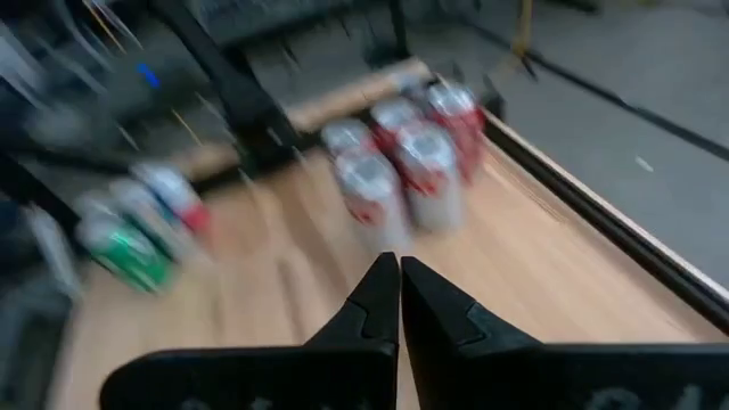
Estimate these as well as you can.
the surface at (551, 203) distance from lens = 20.3 inches
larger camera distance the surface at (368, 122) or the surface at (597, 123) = The surface at (597, 123)
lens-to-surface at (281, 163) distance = 28.0 inches
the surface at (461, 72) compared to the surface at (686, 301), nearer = The surface at (686, 301)
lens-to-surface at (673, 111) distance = 70.2 inches
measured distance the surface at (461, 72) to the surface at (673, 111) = 47.2 inches
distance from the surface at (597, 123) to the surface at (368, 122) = 63.3 inches
